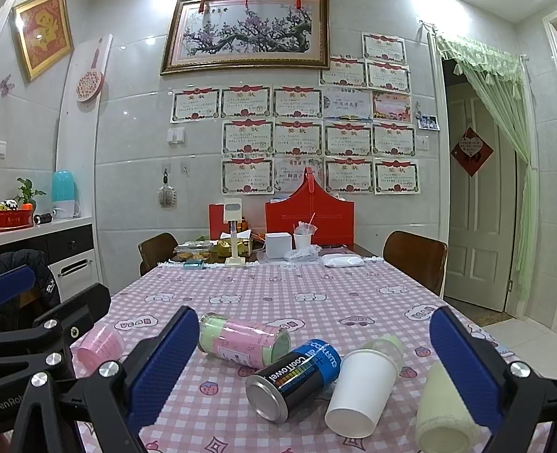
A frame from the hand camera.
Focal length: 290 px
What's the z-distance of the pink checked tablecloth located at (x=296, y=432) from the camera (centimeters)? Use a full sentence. The pink checked tablecloth located at (x=296, y=432) lies at roughly 25.8 cm from the camera.
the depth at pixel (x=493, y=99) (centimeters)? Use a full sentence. Pixel (x=493, y=99) sits 141.5 cm from the camera.
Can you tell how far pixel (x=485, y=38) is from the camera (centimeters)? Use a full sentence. The z-distance from the camera to pixel (x=485, y=38) is 138.9 cm.
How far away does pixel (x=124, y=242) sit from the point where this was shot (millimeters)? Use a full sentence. The range from the camera to pixel (x=124, y=242) is 1533 mm.
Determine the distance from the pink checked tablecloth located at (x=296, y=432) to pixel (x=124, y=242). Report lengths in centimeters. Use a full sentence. The distance separating the pink checked tablecloth located at (x=296, y=432) and pixel (x=124, y=242) is roughly 158.0 cm.
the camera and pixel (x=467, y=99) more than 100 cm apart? Yes.
